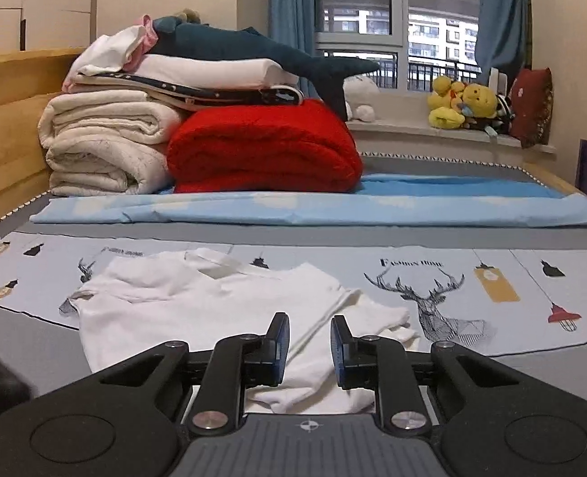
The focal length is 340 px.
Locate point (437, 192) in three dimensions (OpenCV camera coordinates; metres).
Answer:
(0.435, -0.141, 0.956)

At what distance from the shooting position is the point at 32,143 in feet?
3.226

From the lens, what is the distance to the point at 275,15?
5.404ft

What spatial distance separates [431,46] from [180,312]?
221.2 centimetres

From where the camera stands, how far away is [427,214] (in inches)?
30.63

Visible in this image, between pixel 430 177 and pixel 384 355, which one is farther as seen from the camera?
pixel 430 177

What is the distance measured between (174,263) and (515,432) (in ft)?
1.879

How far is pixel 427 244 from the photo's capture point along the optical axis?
677mm

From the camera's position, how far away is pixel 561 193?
3.000ft

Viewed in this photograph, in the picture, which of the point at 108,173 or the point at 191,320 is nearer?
the point at 191,320

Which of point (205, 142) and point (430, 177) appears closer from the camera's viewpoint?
point (205, 142)

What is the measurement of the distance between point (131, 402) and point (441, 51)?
2.393 meters

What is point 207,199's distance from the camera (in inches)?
35.65

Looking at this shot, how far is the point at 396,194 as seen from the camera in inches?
37.65

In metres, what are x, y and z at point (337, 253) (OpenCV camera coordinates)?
(0.086, 0.029, 0.660)

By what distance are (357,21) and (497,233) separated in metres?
1.826

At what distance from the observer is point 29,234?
0.783 m

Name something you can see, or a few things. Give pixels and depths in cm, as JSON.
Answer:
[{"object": "printed sheet", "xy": [516, 283], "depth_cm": 52.1}]
